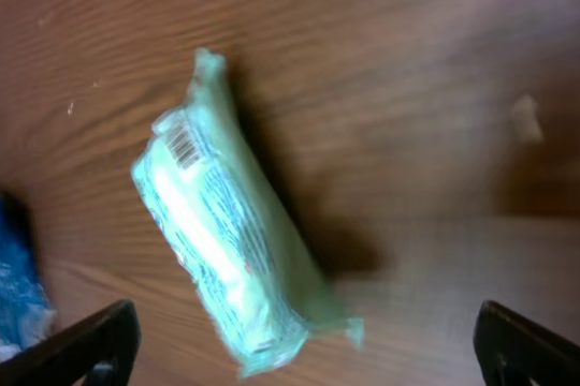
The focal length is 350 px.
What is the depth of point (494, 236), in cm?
12.0
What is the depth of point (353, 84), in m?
0.128
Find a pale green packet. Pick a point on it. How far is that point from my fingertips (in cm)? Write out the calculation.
Where the fingertips would meet: at (304, 318), depth ~ 9.5 cm
Pale green packet: at (271, 303), depth ~ 13.7 cm
Forward = object depth - fingertip depth = 13.7 - 9.5 = 4.2 cm
Right of the fingertips ~ -1.3 cm
Down from the fingertips ~ 1.0 cm
Total distance = sqrt(forward**2 + right**2 + down**2) = sqrt(4.2**2 + (-1.3)**2 + 1.0**2) = 4.5 cm
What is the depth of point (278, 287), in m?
0.137
